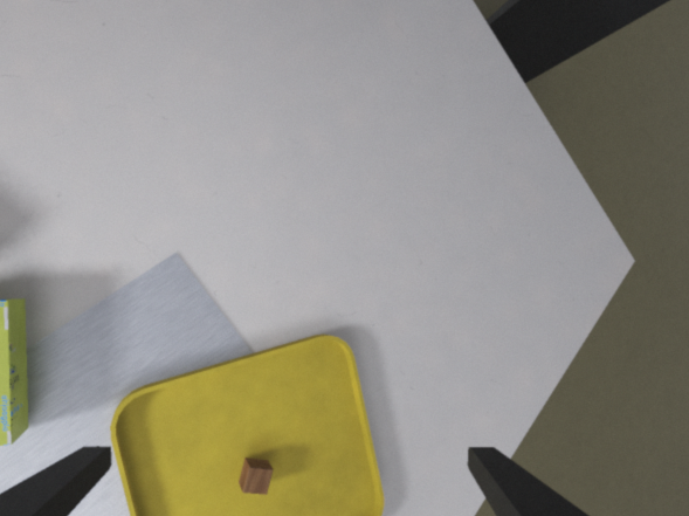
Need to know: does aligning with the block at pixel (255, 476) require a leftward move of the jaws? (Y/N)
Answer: Y
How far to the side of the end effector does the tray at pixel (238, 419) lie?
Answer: 77 millimetres left
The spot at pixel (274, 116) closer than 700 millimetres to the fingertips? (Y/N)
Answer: Y
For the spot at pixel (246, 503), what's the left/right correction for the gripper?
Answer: 69 millimetres left
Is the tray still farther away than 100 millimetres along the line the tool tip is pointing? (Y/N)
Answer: Y
